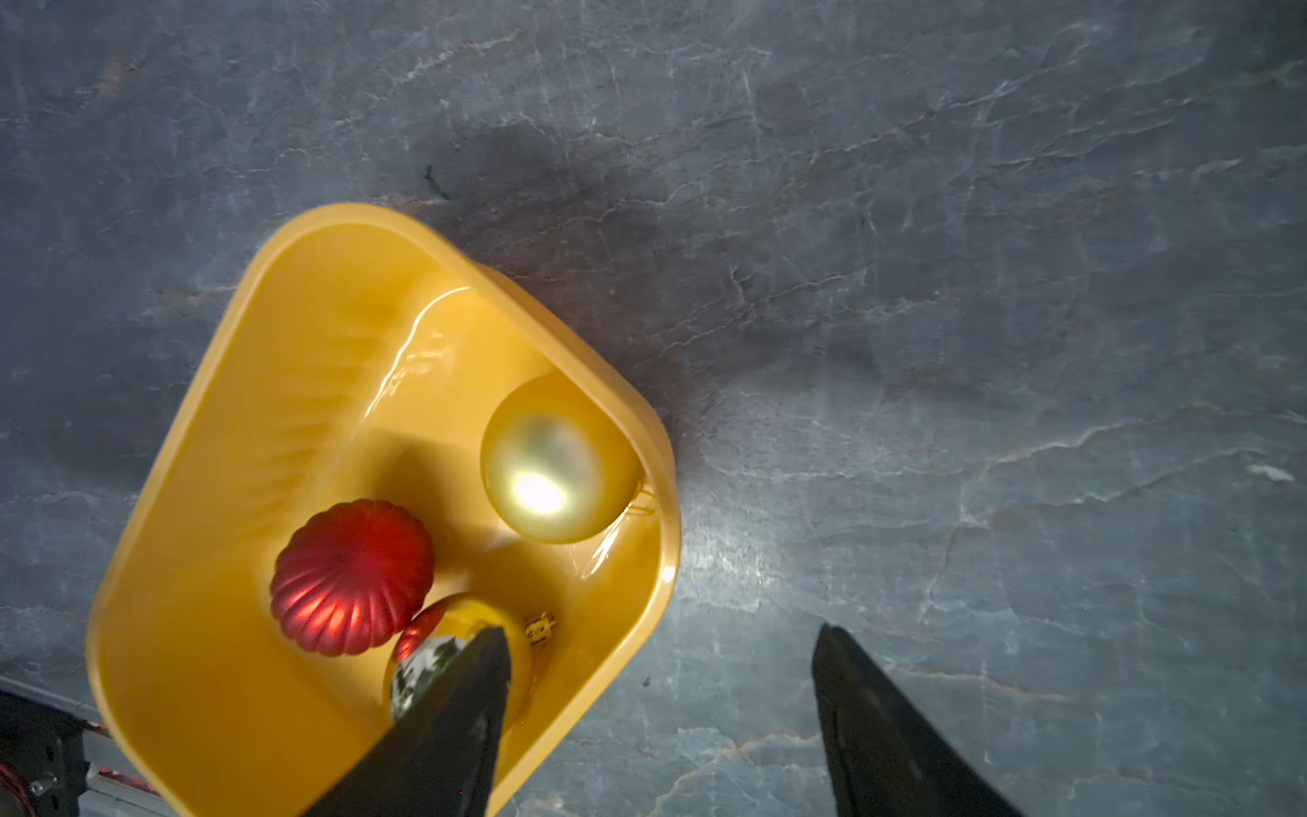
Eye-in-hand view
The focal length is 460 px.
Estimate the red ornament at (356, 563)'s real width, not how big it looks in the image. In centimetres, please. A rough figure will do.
approx. 5 cm
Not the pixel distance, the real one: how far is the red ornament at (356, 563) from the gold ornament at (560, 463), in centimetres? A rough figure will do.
approx. 10 cm
